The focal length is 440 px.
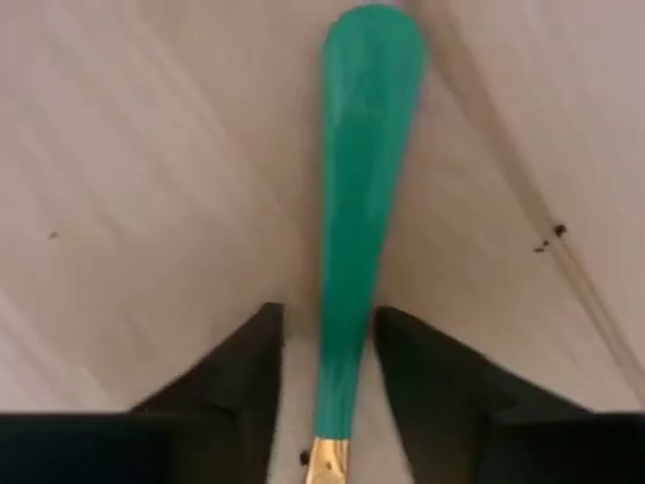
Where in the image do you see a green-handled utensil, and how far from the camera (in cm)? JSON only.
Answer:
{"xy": [356, 202], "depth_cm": 7.5}

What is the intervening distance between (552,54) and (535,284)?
3.9 cm

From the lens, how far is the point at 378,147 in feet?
0.24

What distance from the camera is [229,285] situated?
0.08 m

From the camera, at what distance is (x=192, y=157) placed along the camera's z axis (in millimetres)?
72

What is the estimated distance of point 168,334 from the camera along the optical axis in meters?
0.08

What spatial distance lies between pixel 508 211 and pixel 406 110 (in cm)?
2.5

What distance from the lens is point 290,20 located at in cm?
6.8

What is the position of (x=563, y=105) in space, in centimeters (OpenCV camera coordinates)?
(4.0, -2.3, 7.4)

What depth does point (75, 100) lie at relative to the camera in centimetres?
6.9

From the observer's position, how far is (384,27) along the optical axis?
0.07 m

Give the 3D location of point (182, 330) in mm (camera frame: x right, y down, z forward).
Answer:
(-26, 16, 78)

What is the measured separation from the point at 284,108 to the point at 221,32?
0.050 ft

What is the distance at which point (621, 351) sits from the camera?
84 millimetres

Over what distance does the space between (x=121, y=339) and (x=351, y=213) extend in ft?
0.16
